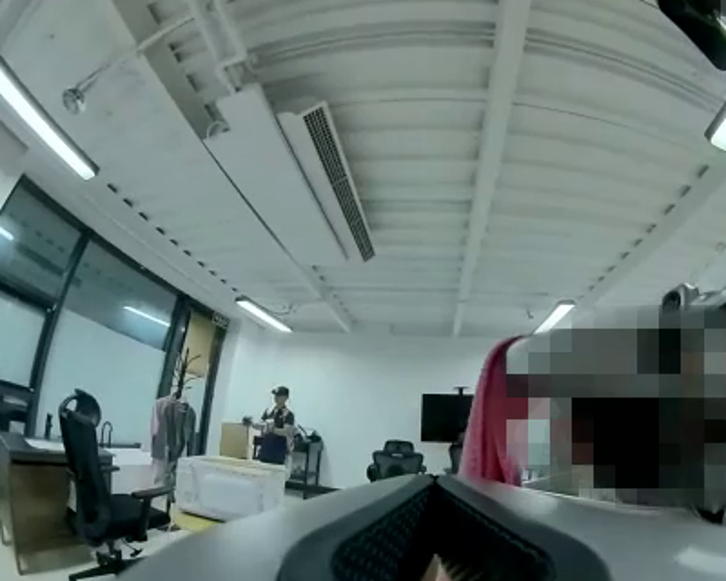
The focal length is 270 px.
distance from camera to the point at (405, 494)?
8 cm or so.

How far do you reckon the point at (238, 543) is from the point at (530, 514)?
Best guess: 8 cm.

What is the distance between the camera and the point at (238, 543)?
5 cm from the camera.

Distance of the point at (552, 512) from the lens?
That's 5 cm.

